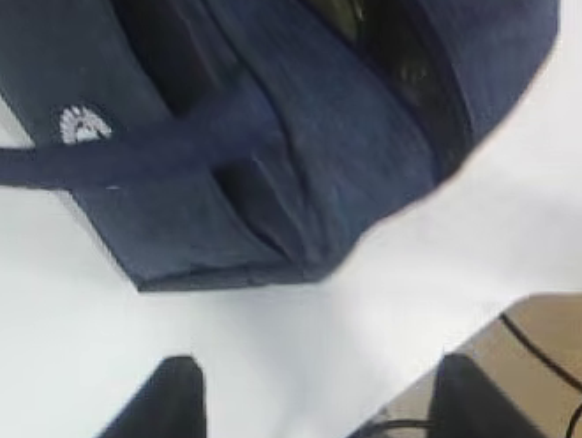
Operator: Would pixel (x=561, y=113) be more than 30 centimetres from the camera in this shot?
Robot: Yes.
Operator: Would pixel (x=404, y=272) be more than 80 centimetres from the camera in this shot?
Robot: No.
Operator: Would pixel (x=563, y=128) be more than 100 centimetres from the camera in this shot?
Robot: No.
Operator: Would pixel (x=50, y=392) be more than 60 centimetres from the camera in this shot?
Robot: No.
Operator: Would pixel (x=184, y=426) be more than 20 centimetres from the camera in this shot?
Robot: No.
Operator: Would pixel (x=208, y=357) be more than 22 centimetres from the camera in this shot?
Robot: Yes.
